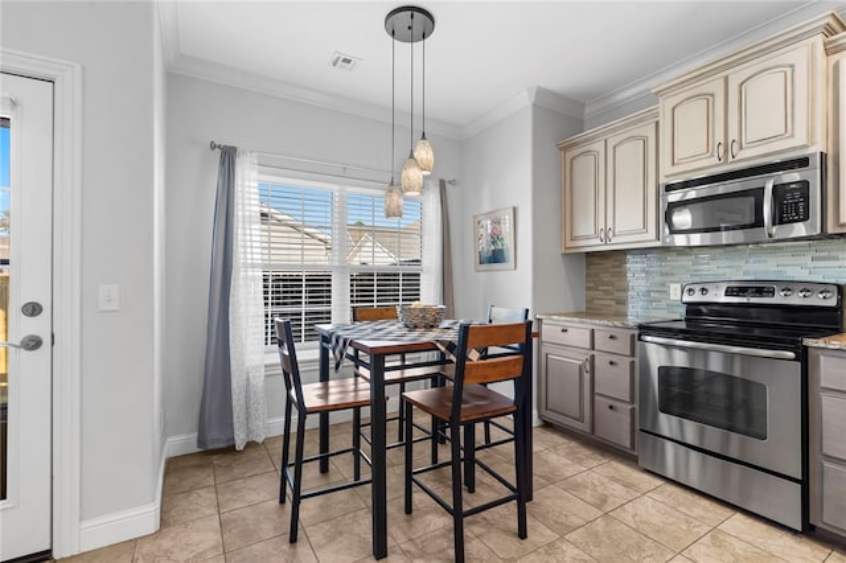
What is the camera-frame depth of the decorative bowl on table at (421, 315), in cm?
237.7
